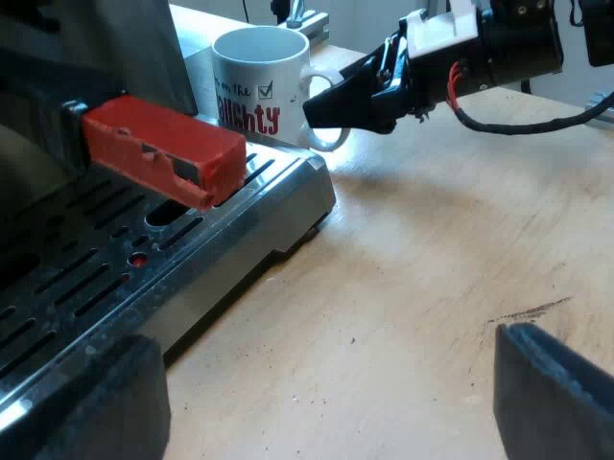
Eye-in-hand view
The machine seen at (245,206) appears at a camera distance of 37 cm.
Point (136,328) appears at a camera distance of 30 cm.
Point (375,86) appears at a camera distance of 42 cm.
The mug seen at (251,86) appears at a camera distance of 46 cm.
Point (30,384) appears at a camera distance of 27 cm.
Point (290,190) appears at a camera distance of 39 cm.
